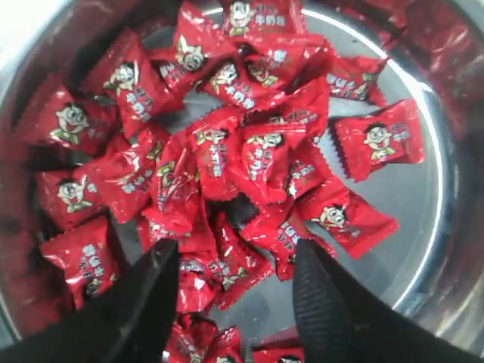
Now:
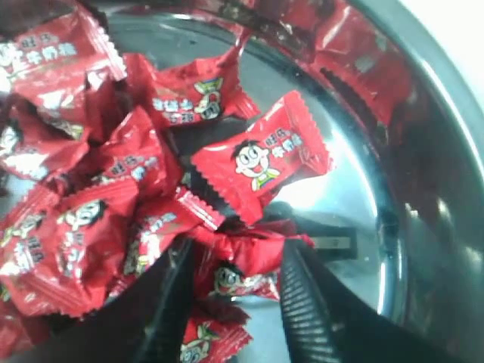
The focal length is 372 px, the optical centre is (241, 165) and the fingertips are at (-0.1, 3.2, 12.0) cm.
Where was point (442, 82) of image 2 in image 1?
out of view
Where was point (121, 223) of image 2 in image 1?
[289, 153]
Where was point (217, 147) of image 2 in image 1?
[357, 120]
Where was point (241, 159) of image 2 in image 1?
[371, 134]
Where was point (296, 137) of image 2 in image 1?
[408, 131]
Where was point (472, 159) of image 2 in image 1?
out of view
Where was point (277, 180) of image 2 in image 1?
[390, 157]
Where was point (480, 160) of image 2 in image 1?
out of view
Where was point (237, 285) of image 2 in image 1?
[338, 225]
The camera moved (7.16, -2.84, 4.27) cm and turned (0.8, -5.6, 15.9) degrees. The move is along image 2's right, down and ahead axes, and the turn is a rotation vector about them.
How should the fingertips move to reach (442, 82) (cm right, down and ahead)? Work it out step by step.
In image 1: out of view, so can't triangulate
Estimated depth ≈ 10.3 cm
Right of the camera = (x − centre x) × depth / focal length = (442 − 241) × 10.3 / 372 = 5.6 cm
Down from the camera = (y − centre y) × depth / focal length = (82 − 165) × 10.3 / 372 = -2.3 cm
From the fingertips = (right, down, depth) − fingertips = (5.6, -2.3, 10.3) − (-0.1, 3.2, 12.0) = (5.7, -5.5, -1.7) cm
Between the fingers? no
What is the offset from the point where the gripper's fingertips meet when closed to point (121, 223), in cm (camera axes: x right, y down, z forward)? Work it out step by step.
In image 1: (289, 153)
Lens distortion: small
With the camera's turn undone = (289, 153) rotated by (-0.8, 5.6, -15.9) degrees = (322, 140)
Disparity in x = 322 − 121 = 201 px
Pixels from centre = 322 − 241 = 81 px
Depth = (focal length × move right − pixels from centre × move ahead) / disparity = (372 × 7.16 − 81 × 4.27) / 201 = (2663.52 − 345.87) / 201 = 2317.65 / 201 = 11.5 cm
Right of the camera = (x − centre x) × depth / focal length = (121 − 241) × 11.5 / 372 = -3.7 cm
Down from the camera = (y − centre y) × depth / focal length = (223 − 165) × 11.5 / 372 = 1.8 cm
From the fingertips = (right, down, depth) − fingertips = (-3.7, 1.8, 11.5) − (-0.1, 3.2, 12.0) = (-3.6, -1.4, -0.5) cm
Between the fingers? maybe
